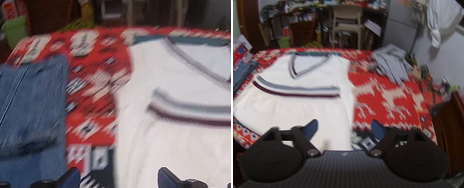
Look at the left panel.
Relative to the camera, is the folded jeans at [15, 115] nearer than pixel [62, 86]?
yes

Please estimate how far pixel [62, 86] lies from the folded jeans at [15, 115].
approx. 9.3cm

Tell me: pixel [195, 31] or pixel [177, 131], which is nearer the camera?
pixel [177, 131]

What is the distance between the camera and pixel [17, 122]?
approx. 25.6cm

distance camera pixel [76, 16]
approx. 170.0cm

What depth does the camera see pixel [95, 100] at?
approx. 32.7cm

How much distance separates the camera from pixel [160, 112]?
approx. 29.1cm

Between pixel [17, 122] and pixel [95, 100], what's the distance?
approx. 13.0cm

